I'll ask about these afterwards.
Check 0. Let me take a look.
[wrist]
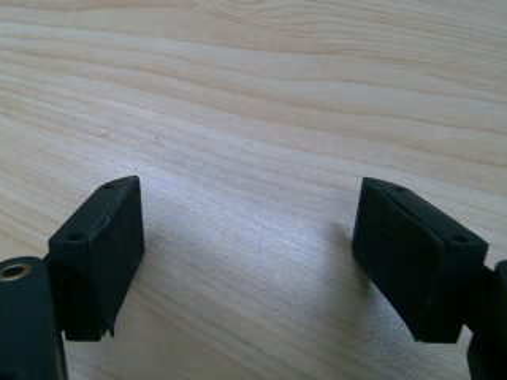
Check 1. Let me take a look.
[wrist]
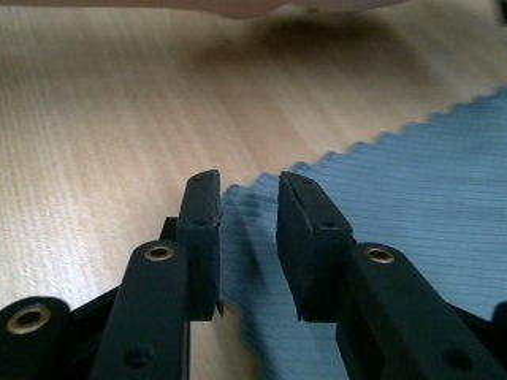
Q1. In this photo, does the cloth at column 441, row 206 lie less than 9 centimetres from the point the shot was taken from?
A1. nope

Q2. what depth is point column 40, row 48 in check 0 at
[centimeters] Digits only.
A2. 14

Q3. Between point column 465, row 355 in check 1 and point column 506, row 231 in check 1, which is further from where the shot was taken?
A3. point column 506, row 231 in check 1

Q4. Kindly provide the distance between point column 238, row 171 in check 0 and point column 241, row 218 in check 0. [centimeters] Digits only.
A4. 2

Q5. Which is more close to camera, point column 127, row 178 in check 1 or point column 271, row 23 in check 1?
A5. point column 127, row 178 in check 1

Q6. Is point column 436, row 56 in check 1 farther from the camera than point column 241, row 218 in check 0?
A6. yep

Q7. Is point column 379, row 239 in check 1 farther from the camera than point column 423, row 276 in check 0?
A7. yep

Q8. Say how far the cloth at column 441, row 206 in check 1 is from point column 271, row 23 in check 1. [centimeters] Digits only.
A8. 12

